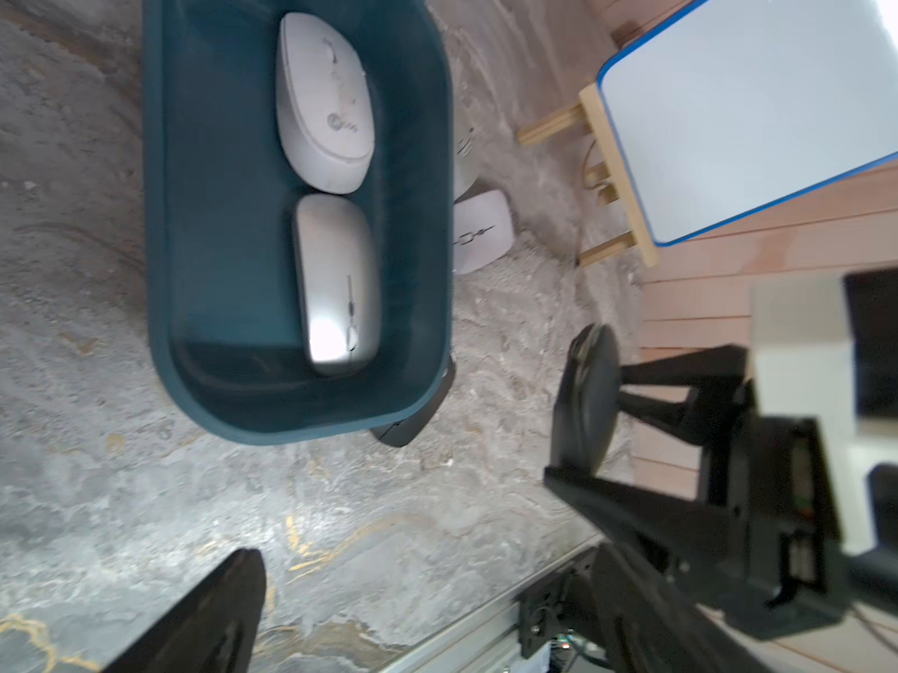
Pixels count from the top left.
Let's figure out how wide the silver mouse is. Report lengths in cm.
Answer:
5.4
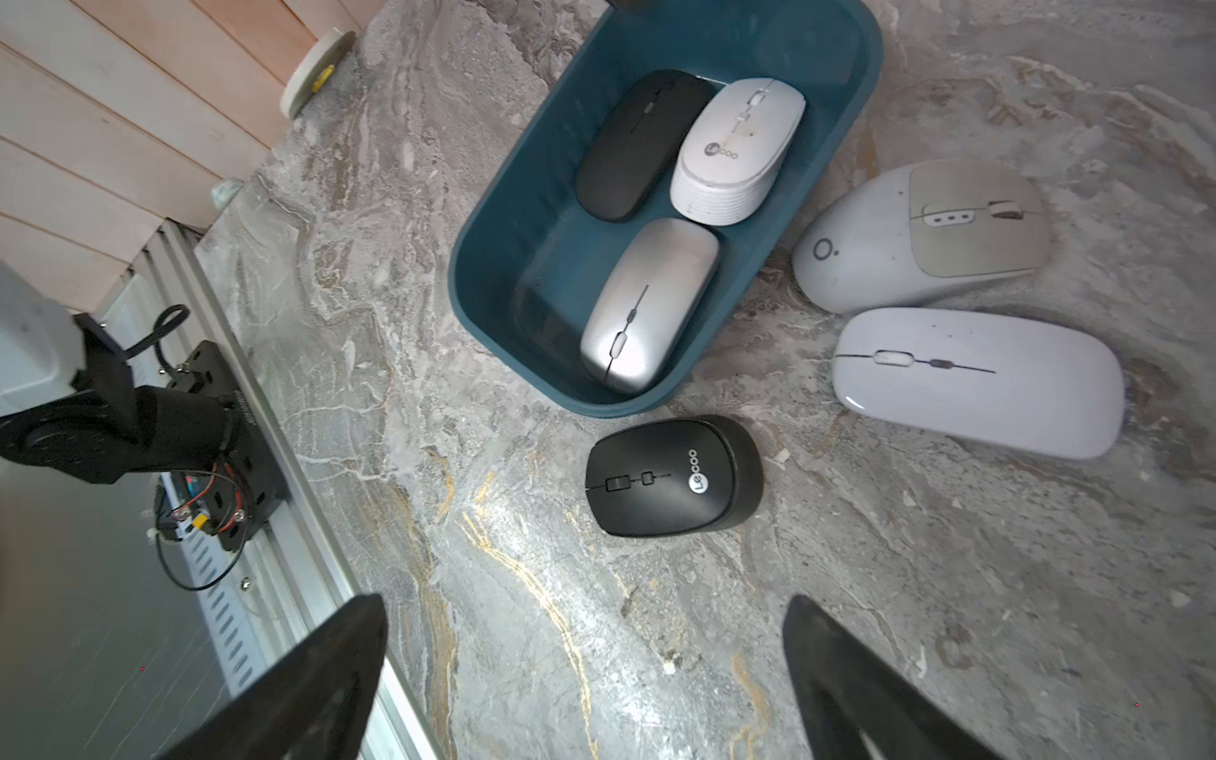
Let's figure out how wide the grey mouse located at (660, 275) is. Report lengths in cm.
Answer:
5.5
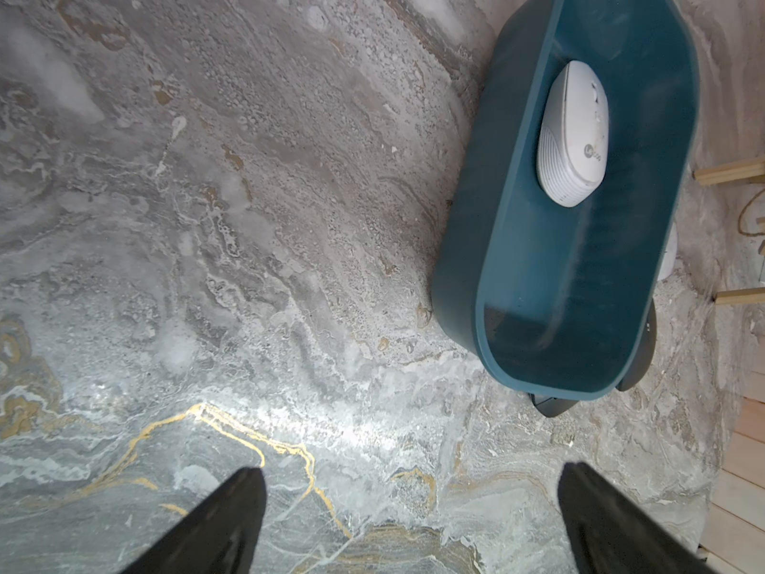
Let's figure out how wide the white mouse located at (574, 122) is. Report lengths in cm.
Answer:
5.2
